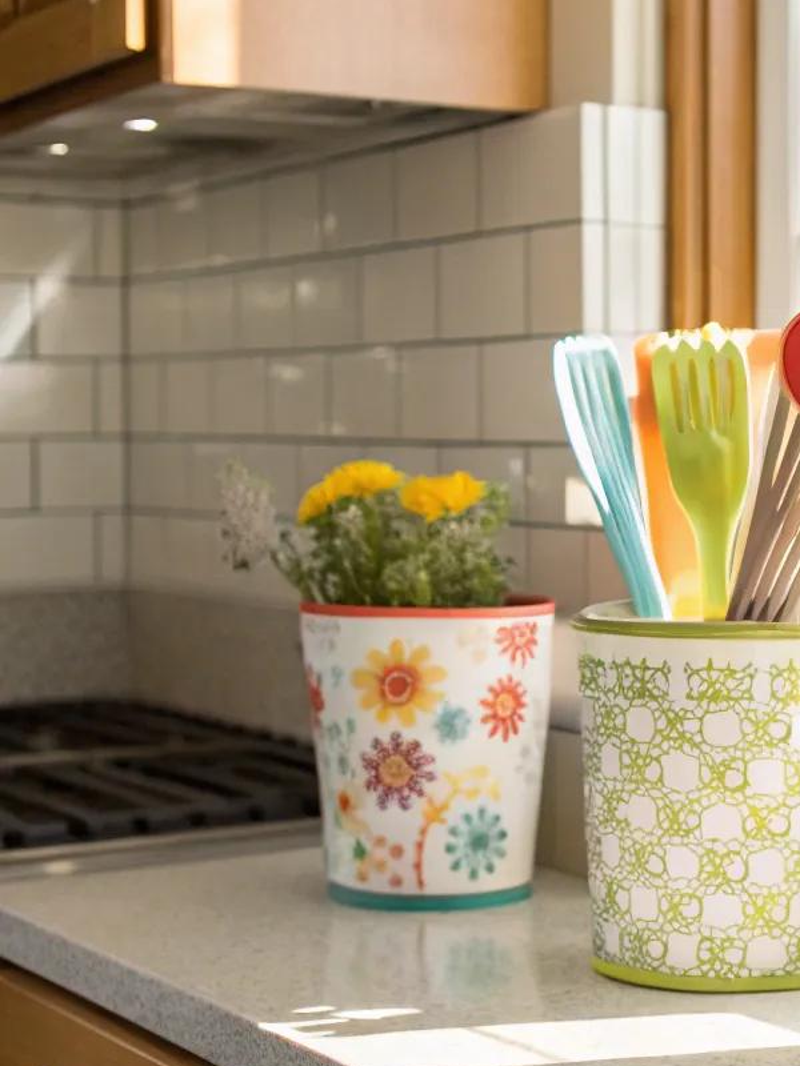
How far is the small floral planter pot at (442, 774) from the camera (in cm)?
159.7
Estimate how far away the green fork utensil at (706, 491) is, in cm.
140.6
